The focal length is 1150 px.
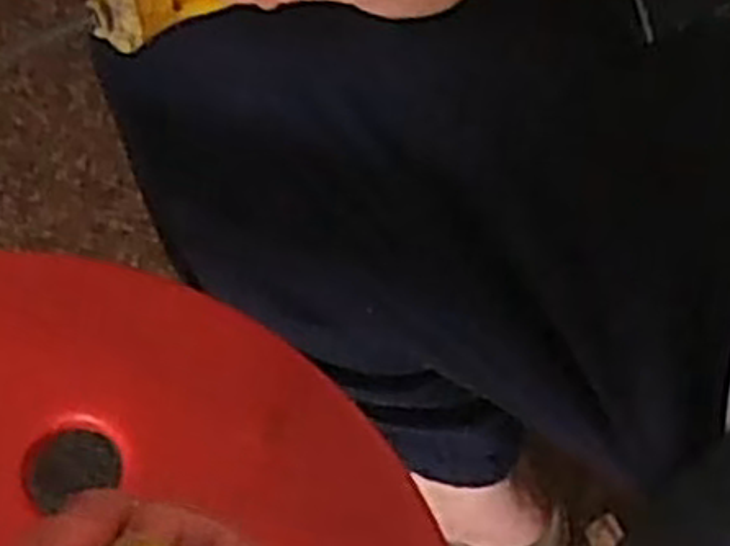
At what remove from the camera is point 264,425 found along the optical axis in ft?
1.138

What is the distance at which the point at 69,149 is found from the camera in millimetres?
909

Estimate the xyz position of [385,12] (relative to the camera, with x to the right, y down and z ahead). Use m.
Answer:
(0.006, -0.090, 0.411)

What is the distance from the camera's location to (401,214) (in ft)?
1.430

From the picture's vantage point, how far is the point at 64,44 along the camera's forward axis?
0.959 metres

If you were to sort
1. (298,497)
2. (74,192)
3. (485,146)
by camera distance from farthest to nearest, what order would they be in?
(74,192) > (485,146) > (298,497)

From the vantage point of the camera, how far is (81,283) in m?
0.366

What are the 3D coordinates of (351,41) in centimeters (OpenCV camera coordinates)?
(-0.6, -8.1, 41.8)

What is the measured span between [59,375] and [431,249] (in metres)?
0.154

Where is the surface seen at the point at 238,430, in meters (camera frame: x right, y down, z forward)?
(-0.039, 0.048, 0.346)

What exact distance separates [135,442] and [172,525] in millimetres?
100

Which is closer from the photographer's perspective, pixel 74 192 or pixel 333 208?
pixel 333 208

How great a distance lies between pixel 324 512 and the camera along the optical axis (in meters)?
0.339

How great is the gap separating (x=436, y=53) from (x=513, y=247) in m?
0.078

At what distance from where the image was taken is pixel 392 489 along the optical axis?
34.6cm

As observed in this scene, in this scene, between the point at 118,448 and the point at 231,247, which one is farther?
the point at 231,247

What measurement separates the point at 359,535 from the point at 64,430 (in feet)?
0.317

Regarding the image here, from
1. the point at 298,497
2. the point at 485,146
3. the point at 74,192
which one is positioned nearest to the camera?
the point at 298,497

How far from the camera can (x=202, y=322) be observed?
0.361 m

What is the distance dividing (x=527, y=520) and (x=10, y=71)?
0.567 m

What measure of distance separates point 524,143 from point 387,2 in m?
0.076

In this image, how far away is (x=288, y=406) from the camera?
0.351 metres
